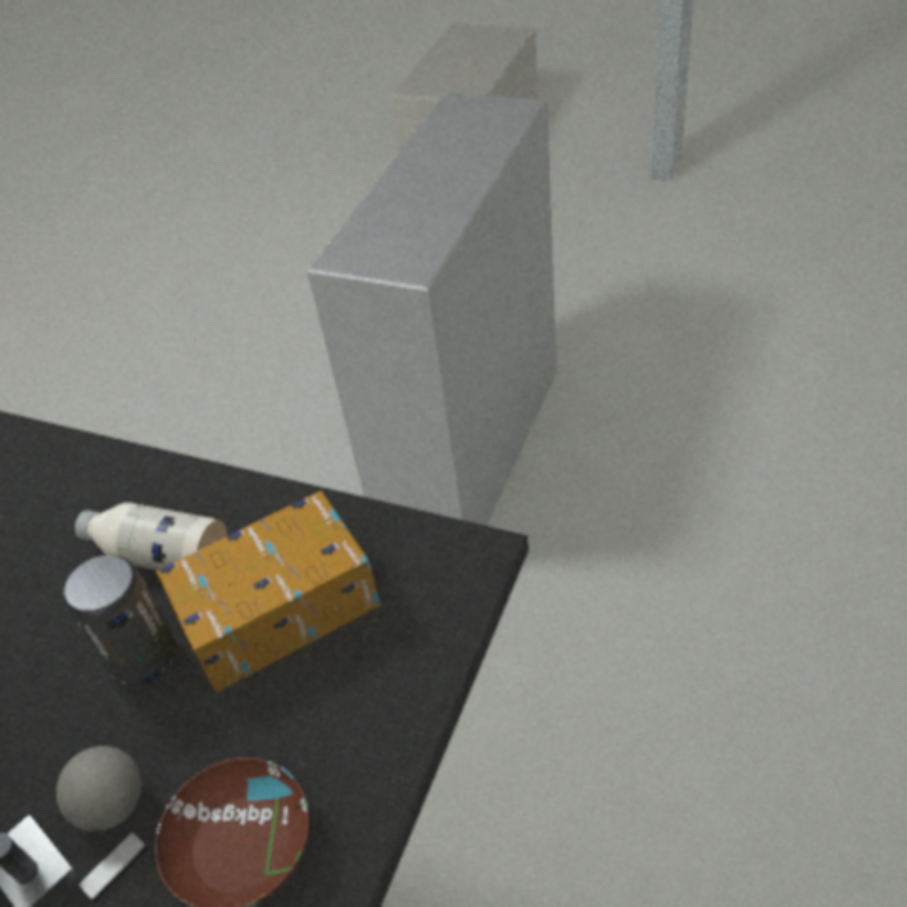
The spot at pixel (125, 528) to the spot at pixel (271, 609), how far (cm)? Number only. 20.6
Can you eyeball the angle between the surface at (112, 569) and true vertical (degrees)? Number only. 90
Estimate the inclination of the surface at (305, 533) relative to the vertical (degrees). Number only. 90
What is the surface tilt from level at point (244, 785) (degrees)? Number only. 35
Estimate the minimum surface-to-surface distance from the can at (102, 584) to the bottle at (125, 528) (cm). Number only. 5.1
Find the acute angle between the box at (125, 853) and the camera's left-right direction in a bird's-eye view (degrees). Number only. 50
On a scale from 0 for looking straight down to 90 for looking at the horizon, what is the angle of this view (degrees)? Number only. 44
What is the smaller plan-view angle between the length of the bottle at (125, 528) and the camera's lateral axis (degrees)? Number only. 17
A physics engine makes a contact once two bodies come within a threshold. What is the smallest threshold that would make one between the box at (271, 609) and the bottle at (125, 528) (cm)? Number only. 1.0
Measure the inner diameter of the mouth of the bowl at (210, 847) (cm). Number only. 12.1
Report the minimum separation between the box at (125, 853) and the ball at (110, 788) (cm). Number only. 1.2
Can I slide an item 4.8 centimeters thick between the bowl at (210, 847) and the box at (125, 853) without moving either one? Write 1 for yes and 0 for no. 0
